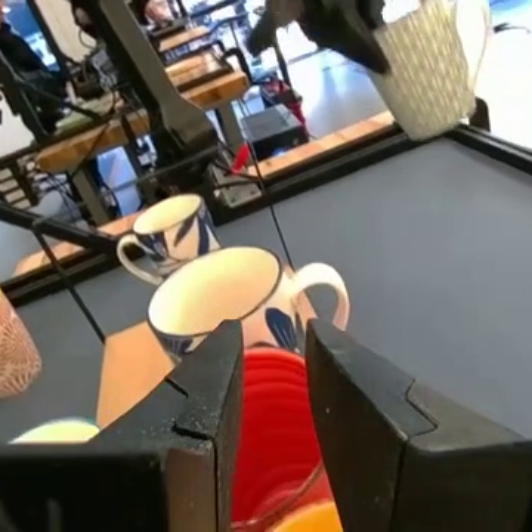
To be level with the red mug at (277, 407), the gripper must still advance 9.6 cm.
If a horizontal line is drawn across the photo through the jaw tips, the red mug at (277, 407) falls below it.
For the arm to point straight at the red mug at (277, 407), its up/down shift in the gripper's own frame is 8.9 cm down.
